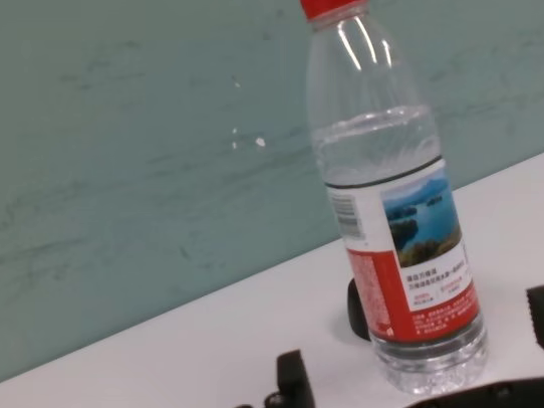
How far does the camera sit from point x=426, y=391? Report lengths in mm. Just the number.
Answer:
324
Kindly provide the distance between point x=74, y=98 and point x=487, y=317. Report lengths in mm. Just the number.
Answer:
376
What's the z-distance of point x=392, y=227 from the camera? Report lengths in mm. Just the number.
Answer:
299
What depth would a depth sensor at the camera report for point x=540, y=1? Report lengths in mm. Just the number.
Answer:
694
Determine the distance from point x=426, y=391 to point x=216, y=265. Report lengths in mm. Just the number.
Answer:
304
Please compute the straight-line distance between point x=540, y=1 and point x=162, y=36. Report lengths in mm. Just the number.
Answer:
435
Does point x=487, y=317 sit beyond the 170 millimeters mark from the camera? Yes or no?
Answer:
Yes.
